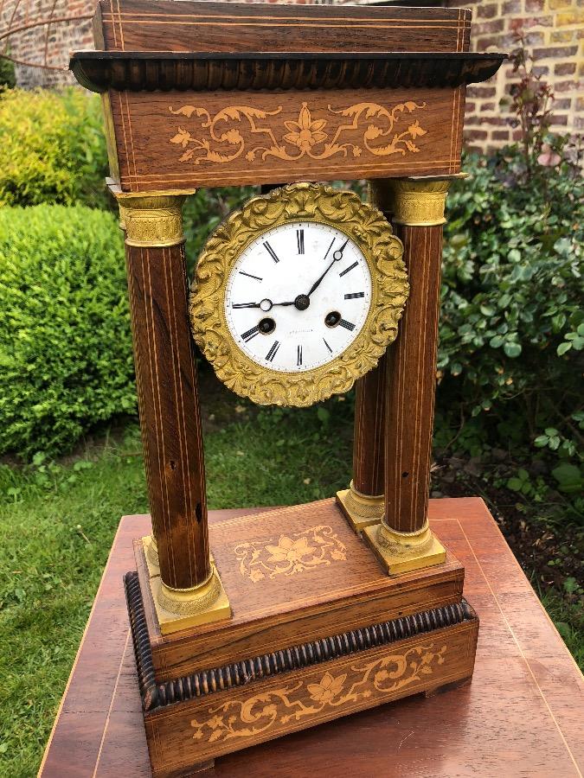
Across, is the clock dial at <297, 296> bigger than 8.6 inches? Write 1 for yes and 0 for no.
0
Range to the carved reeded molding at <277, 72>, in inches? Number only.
22
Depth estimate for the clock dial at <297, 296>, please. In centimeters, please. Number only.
63
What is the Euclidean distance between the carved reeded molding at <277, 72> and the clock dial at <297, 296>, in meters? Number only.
0.14
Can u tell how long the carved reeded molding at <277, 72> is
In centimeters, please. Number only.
24
